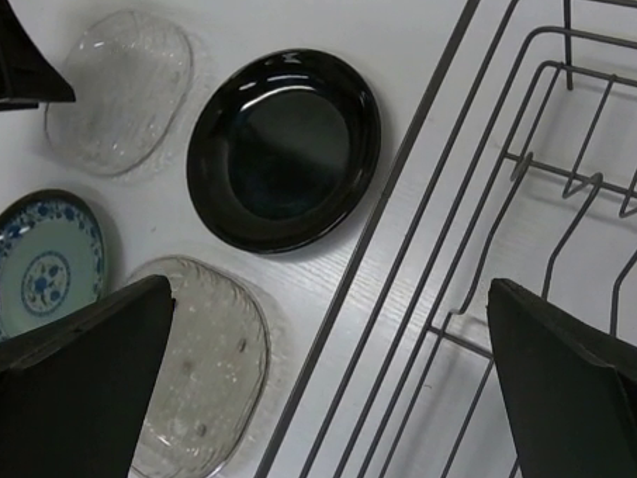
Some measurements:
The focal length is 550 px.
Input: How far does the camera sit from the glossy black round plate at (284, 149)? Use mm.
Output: Maybe 396 millimetres.
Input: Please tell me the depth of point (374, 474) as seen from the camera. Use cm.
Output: It's about 32.6 centimetres away.
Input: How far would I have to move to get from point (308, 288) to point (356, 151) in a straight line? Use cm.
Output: ~9.7 centimetres
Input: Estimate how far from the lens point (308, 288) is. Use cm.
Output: Approximately 36.8 centimetres.
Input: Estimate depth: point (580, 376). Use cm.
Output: Roughly 8.8 centimetres from the viewpoint.
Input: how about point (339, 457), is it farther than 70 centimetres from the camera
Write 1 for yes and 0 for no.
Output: 0
